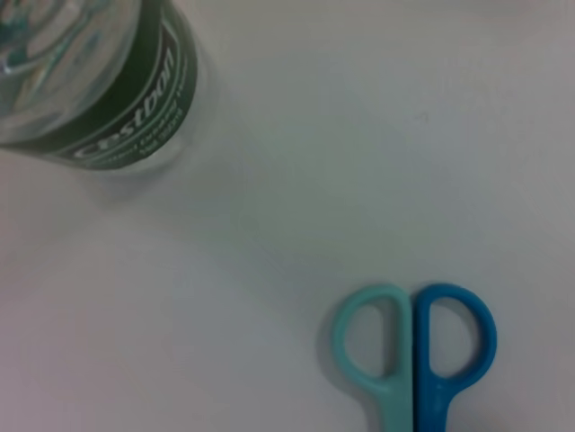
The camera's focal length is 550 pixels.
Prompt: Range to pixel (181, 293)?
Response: about 0.187 m

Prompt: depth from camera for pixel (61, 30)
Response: about 0.090 m

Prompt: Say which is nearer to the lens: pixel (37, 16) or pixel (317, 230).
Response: pixel (37, 16)

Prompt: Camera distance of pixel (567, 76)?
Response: about 0.179 m

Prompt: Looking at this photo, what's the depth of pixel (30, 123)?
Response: about 0.100 m

